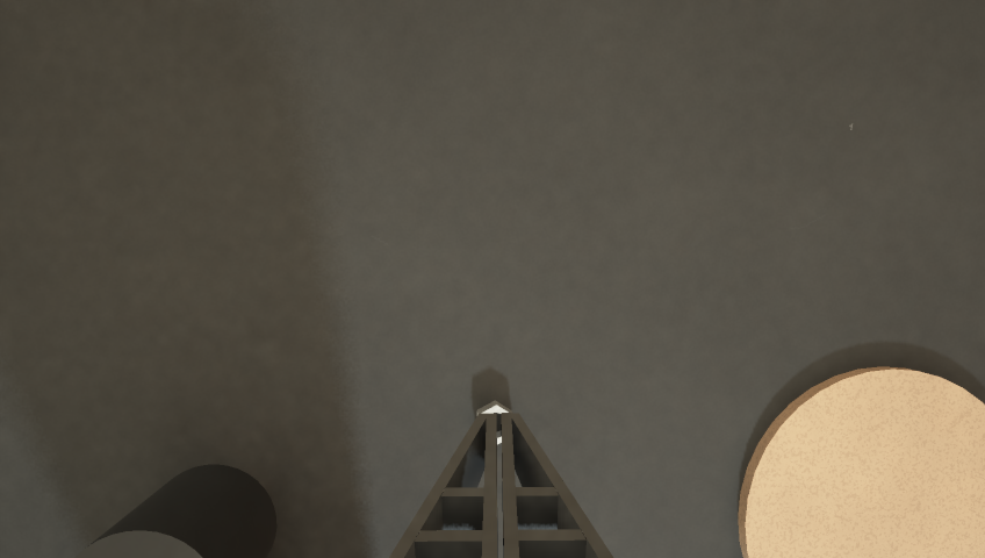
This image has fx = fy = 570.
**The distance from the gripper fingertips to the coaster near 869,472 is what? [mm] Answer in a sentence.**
The coaster near 869,472 lies roughly 128 millimeters from the fingertips.

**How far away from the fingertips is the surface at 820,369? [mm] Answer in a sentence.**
The distance from the fingertips to the surface at 820,369 is 115 millimeters.

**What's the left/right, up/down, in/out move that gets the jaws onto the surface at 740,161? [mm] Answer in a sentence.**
The gripper-frame move from the fingertips to the surface at 740,161 is 68 millimeters right, 35 millimeters up and 79 millimeters forward.

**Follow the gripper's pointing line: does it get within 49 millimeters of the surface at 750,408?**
Nope

